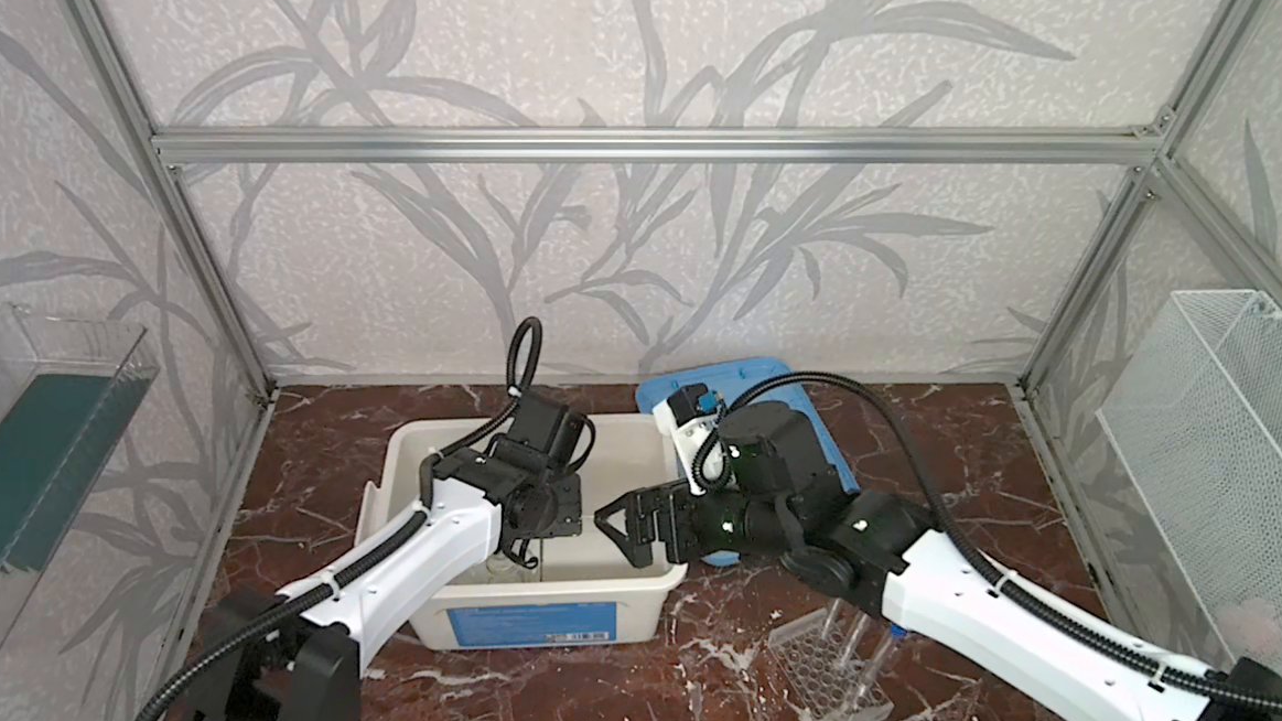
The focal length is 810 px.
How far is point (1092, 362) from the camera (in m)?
1.15
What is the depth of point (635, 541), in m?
0.69
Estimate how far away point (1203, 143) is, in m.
0.94
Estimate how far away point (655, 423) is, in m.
0.72
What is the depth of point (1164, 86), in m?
0.94
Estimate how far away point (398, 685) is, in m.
0.93
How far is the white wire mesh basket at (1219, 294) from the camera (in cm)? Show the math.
Edge pixels: (1169, 293), (1269, 296)
Real span ≈ 9.6 cm
Span in the image = sqrt((1269 - 1169)^2 + (296 - 293)^2) = 100 px
Depth = focal length * real span / span in the image = 810 * 9.6 / 100 = 77.8 cm
